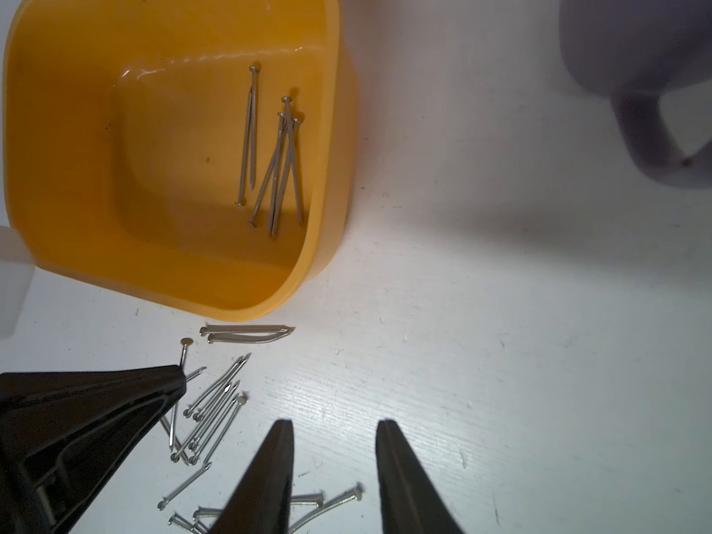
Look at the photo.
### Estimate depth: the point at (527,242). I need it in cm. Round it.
around 16 centimetres

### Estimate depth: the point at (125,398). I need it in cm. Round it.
around 12 centimetres

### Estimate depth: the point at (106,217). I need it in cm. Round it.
around 24 centimetres

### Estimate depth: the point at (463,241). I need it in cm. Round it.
around 17 centimetres

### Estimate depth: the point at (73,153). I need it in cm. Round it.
around 22 centimetres

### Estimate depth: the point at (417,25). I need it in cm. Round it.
around 17 centimetres

